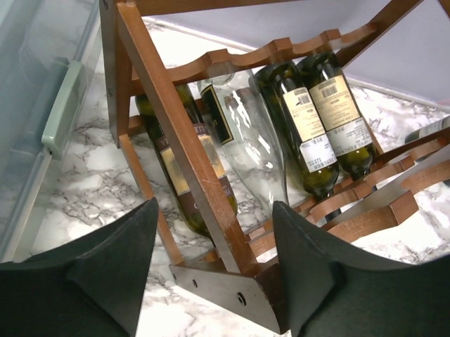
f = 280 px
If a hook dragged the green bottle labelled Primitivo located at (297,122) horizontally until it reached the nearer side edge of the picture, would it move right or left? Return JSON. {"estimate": "right"}
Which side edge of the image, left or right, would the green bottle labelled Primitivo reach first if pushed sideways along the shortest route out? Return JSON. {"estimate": "right"}
